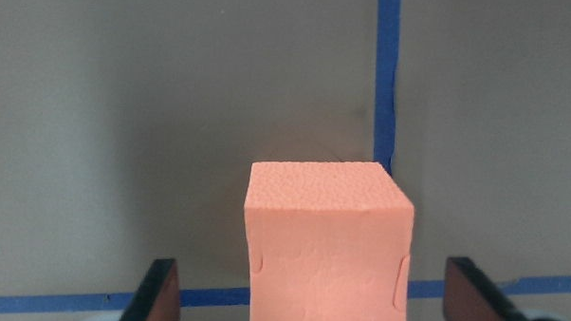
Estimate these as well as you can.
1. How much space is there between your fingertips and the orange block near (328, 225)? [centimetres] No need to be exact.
2 centimeters in a straight line.
